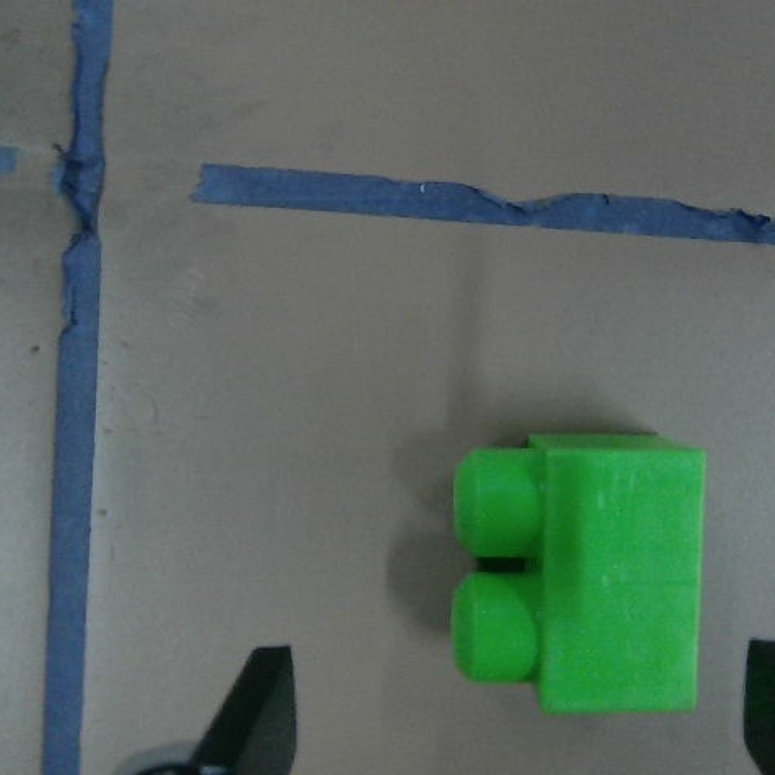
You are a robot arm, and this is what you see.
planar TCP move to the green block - Right 1 inch / up 1 inch.
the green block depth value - 7 inches.
